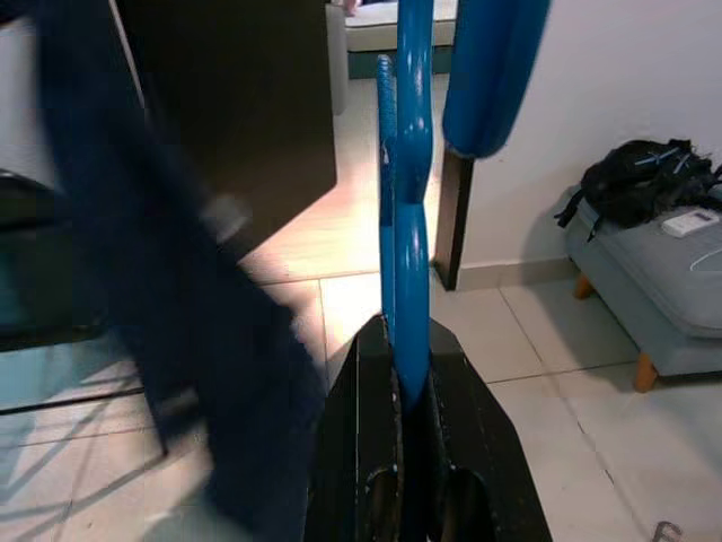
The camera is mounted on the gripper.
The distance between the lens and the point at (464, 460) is 6 cm.
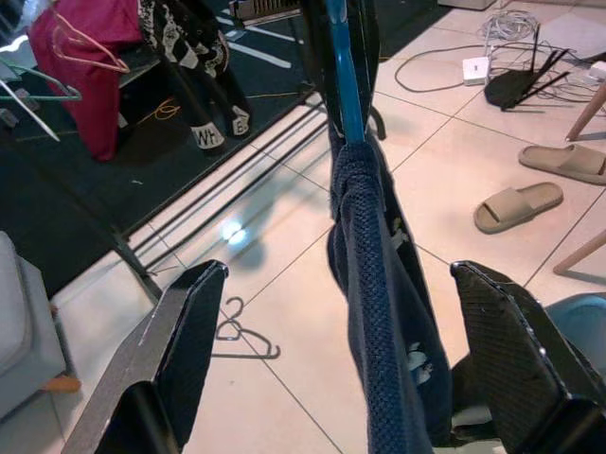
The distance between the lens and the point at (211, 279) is 10 cm.
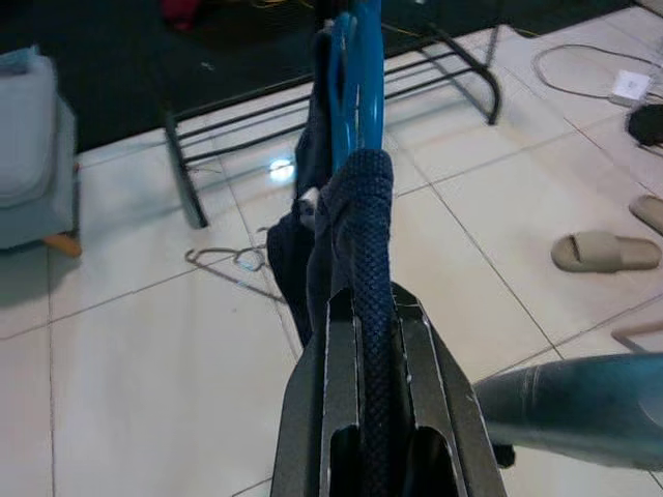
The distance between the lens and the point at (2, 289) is 102 cm.
